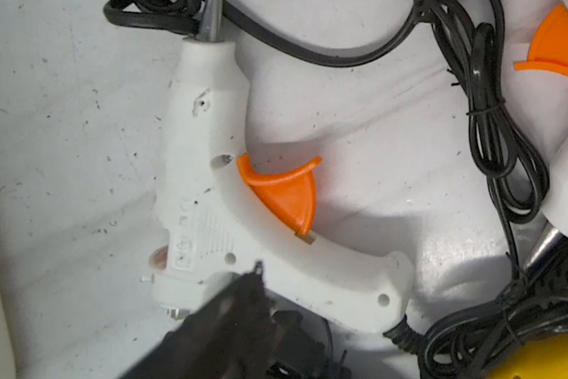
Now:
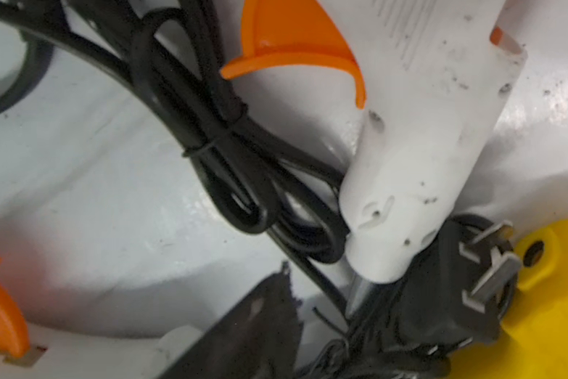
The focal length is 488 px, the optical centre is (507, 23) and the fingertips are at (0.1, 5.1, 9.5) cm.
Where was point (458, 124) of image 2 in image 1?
out of view
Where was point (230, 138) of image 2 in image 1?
[499, 110]
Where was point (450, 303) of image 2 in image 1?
out of view
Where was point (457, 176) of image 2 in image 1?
out of view
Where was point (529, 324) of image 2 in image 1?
out of view
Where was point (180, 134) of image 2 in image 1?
[473, 98]
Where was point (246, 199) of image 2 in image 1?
[496, 154]
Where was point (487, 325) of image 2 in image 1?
out of view
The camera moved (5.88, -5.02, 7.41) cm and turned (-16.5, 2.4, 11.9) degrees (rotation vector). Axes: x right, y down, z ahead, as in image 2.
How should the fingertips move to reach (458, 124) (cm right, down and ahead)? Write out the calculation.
In image 1: out of view, so can't triangulate
Estimated depth ≈ 11.9 cm
Right of the camera ≈ -1.2 cm
Down from the camera ≈ 2.3 cm
From the fingertips = (right, down, depth) - fingertips = (-1.2, 2.3, 11.9) - (0.1, 5.1, 9.5) = (-1.3, -2.8, 2.4) cm
Between the fingers? no
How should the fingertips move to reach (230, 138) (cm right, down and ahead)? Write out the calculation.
In image 1: (499, 110)
Lens distortion: small
With the camera's turn undone = (499, 110) rotated by (16.5, -2.4, -11.9) degrees = (482, -29)
Disparity in x = 482 - 230 = 252 px
Pixels from centre = 482 - 507 = -25 px
Depth = (focal length × move right - pixels from centre × move ahead) / disparity = (488 × 5.88 - (-25) × 7.41) / 252 = (2869.44 - (-185.25)) / 252 = 3054.69 / 252 = 12.1 cm
Right of the camera ≈ -6.9 cm
Down from the camera ≈ 2.7 cm
From the fingertips = (right, down, depth) - fingertips = (-6.9, 2.7, 12.1) - (0.1, 5.1, 9.5) = (-7.0, -2.4, 2.6) cm
Between the fingers? no
